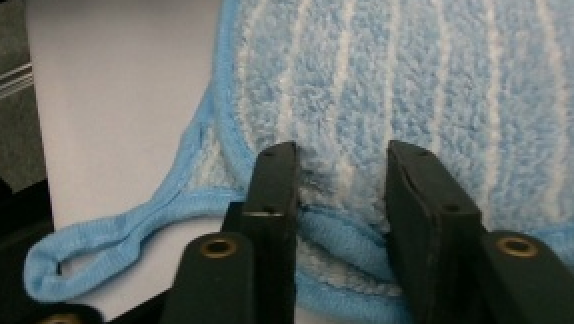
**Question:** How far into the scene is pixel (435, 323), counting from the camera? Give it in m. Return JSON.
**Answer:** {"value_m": 0.072}

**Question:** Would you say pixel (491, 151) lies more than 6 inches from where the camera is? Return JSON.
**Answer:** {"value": false}

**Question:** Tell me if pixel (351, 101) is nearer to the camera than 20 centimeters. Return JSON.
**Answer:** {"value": true}

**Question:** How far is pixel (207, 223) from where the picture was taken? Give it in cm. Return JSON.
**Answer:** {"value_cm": 11.6}

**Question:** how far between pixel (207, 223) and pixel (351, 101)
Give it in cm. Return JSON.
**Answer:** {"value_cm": 5.0}

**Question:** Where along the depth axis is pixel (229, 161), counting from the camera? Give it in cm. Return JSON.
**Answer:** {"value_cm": 11.5}

